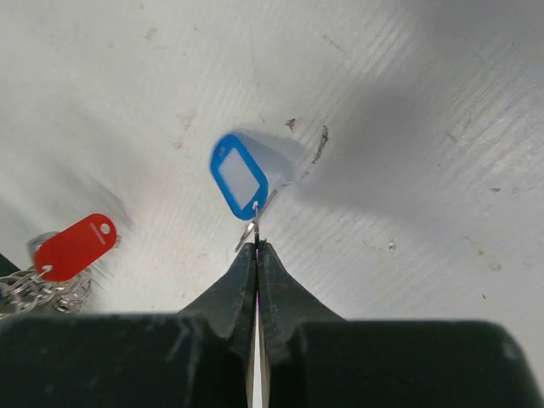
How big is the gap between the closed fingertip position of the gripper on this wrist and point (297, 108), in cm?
6.3

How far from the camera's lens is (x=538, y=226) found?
0.143m

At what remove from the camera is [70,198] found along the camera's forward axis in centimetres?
23.2

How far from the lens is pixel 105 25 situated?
174 mm

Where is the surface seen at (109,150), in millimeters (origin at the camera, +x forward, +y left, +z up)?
(204, 92, 30)

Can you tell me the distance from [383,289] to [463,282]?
1.37 inches

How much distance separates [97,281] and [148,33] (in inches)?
6.88

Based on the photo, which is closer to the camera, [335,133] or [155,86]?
[335,133]

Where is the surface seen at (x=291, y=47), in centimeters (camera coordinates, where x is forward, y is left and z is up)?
(14.8, -0.8, 6.3)

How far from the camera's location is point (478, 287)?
162 mm

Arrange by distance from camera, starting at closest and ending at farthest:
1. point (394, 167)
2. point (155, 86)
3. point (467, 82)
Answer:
point (467, 82), point (394, 167), point (155, 86)

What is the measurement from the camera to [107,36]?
17.6 cm

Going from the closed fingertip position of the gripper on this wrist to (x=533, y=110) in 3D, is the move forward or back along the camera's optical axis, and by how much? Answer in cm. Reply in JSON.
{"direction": "back", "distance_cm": 2.0}

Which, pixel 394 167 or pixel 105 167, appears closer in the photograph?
pixel 394 167

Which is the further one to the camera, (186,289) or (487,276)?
(186,289)

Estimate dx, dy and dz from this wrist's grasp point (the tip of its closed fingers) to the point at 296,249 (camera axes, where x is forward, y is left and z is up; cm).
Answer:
(3.7, -1.8, -0.4)

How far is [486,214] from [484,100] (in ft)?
0.147

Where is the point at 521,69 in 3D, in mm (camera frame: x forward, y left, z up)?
(125, -84, 45)

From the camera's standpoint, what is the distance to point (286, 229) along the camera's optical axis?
184 millimetres

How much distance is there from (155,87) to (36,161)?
111mm

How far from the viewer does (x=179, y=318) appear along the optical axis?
3.3cm

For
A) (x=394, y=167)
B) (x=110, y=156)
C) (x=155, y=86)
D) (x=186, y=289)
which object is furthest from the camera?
(x=186, y=289)

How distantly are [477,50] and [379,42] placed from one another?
0.108 feet

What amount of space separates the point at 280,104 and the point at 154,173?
0.275 feet

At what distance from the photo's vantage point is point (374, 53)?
13.9cm

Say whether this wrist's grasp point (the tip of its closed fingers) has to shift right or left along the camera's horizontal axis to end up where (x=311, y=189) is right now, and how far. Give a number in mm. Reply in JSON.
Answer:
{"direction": "right", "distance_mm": 24}

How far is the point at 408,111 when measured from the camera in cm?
14.3
